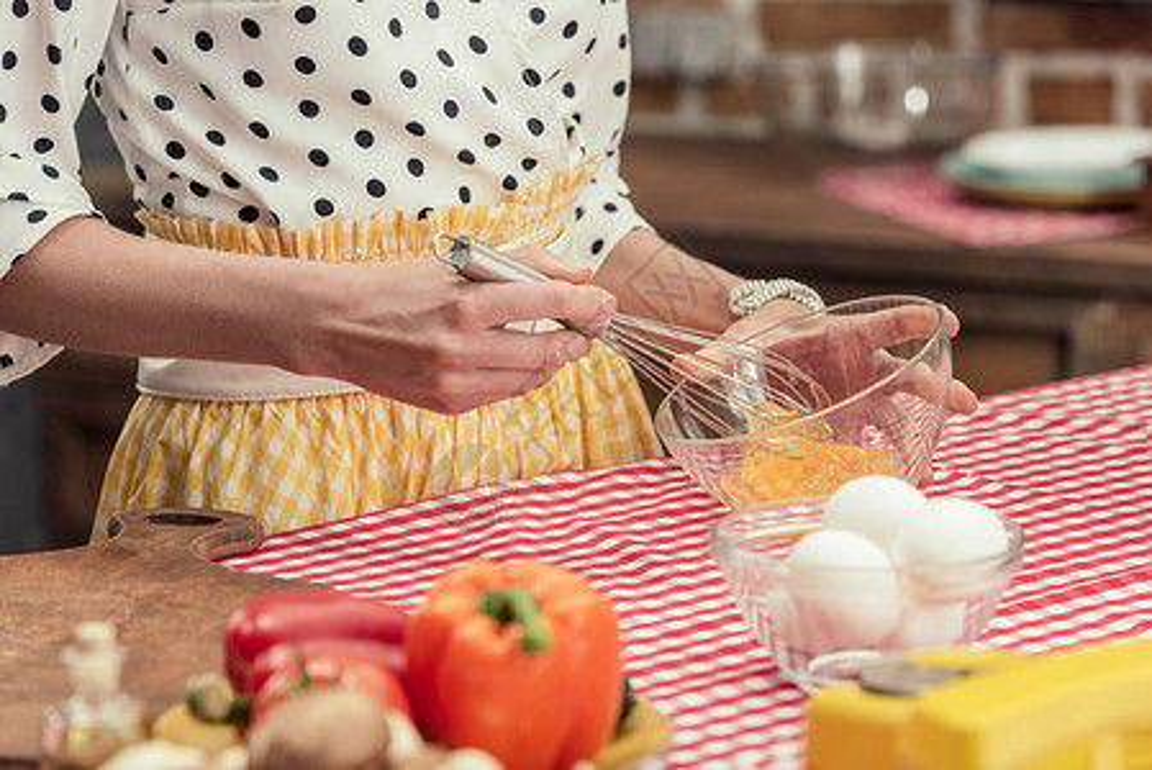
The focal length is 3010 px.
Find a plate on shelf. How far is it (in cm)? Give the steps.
Position in the image: (1053, 165)
Edge pixels: (942, 168), (1150, 155)
Apparent size = sqrt((1150 - 942)^2 + (168 - 155)^2) = 208 px
Physical size ≈ 20.0 cm
Distance = focal length * physical size / apparent size = 3010 * 20.0 / 208 = 289.4 cm
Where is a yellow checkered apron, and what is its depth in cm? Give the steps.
Position in the image: (370, 424)
Edge pixels: (114, 455), (611, 352)
Apparent size = sqrt((611 - 114)^2 + (455 - 352)^2) = 508 px
Physical size ≈ 31.5 cm
Distance = focal length * physical size / apparent size = 3010 * 31.5 / 508 = 186.6 cm
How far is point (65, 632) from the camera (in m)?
1.53
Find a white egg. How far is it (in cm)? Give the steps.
Position in the image: (837, 594)
Edge pixels: (822, 653), (853, 532)
Apparent size = sqrt((853 - 822)^2 + (653 - 532)^2) = 125 px
Physical size ≈ 5.8 cm
Distance = focal length * physical size / apparent size = 3010 * 5.8 / 125 = 139.7 cm
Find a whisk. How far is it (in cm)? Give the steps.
Position in the image: (681, 363)
Edge pixels: (440, 245), (824, 429)
Apparent size = sqrt((824 - 440)^2 + (429 - 245)^2) = 426 px
Physical size ≈ 24.9 cm
Distance = focal length * physical size / apparent size = 3010 * 24.9 / 426 = 175.9 cm
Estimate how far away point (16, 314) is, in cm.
173.0
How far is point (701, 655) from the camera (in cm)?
150.9
